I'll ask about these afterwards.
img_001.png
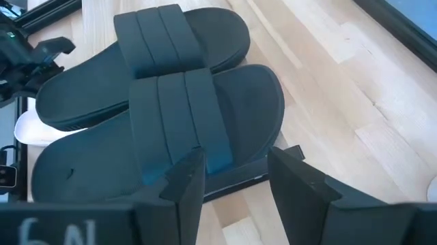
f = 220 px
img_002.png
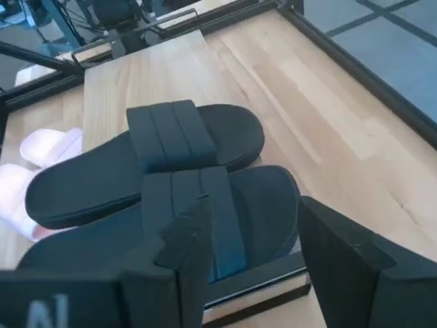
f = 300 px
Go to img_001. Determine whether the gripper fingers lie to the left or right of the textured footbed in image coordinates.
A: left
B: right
B
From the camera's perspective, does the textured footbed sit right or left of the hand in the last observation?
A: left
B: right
A
